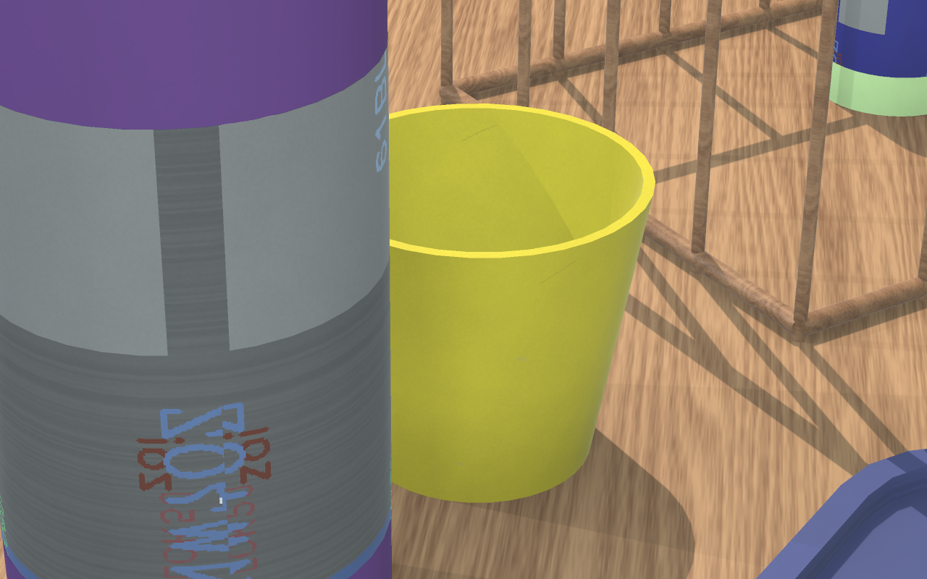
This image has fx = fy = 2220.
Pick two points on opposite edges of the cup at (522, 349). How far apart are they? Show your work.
True span ≈ 10.6 cm
Opposite edges: (522, 106), (522, 497)
Span in pixels = 497 − 106 = 391 px
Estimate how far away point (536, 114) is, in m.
0.60
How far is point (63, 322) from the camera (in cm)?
43.5
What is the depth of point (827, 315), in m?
0.65
